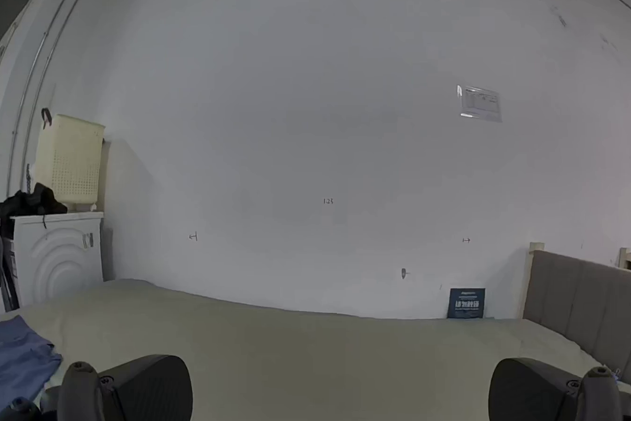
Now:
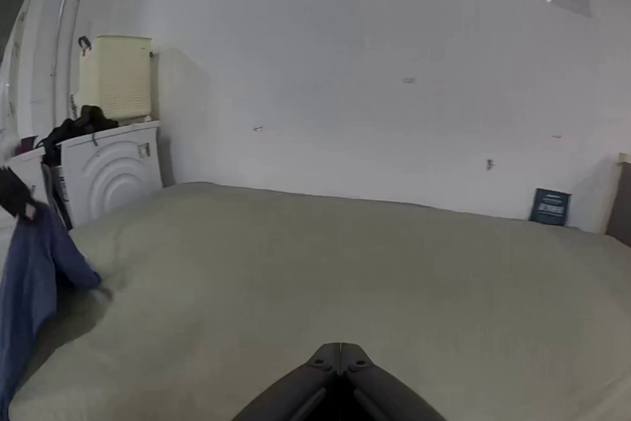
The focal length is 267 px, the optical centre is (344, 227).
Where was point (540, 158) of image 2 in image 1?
[451, 262]
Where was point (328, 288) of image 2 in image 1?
[249, 401]
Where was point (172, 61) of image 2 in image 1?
[121, 153]
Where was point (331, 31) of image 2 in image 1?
[263, 151]
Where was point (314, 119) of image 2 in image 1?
[244, 233]
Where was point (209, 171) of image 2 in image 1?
[146, 270]
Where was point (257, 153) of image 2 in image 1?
[192, 259]
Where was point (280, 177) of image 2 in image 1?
[212, 284]
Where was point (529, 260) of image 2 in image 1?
[436, 362]
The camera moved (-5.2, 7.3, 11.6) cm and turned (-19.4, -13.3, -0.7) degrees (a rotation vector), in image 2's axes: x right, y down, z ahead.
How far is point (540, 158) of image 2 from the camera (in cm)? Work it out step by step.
Same point in image 1: (451, 262)
Lens distortion: too large to triangulate
Estimated depth ≈ 83.9 cm
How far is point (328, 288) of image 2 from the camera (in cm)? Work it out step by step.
Same point in image 1: (249, 401)
Lens distortion: too large to triangulate
Estimated depth ≈ 48.3 cm
